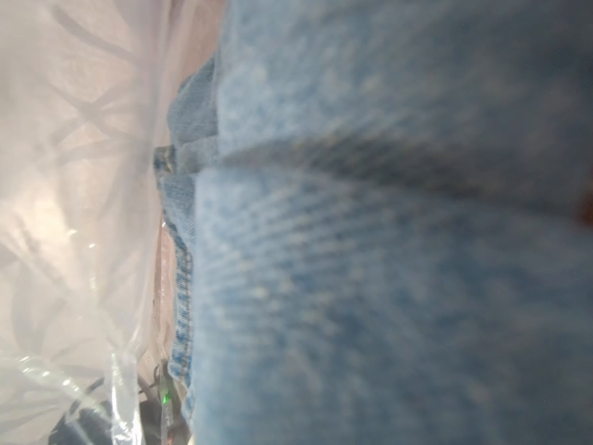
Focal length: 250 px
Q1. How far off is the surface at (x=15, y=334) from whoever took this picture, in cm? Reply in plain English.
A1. The depth of the surface at (x=15, y=334) is 49.0 cm.

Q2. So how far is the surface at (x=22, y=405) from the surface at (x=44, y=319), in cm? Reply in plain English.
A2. The Euclidean distance from the surface at (x=22, y=405) to the surface at (x=44, y=319) measures 19.5 cm.

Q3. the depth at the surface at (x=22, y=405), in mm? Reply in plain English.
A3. The camera is separated from the surface at (x=22, y=405) by 517 mm.

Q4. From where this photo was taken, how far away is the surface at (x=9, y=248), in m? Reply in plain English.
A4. The surface at (x=9, y=248) has a depth from the camera of 0.464 m.

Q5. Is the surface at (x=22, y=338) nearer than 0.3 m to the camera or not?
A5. no

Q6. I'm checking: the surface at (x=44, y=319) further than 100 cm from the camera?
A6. no

